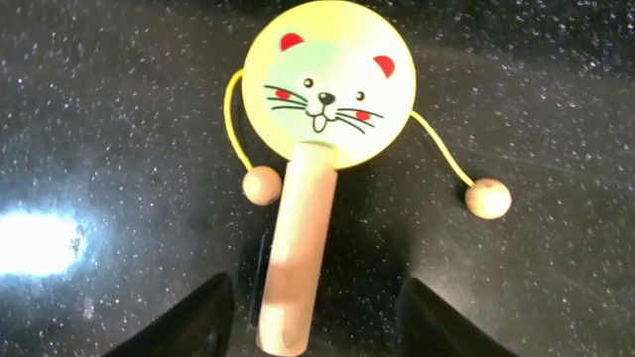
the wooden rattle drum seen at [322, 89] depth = 10 cm
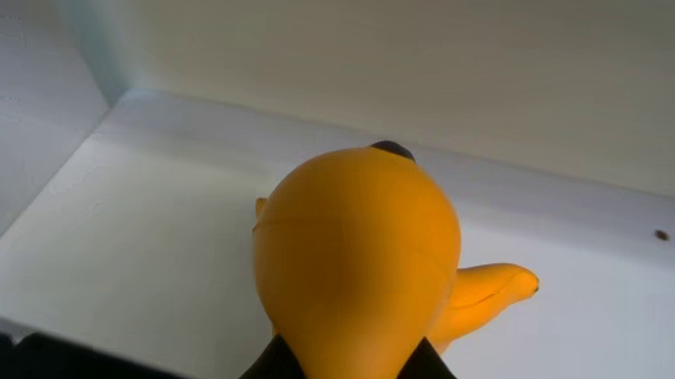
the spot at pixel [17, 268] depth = 24 cm
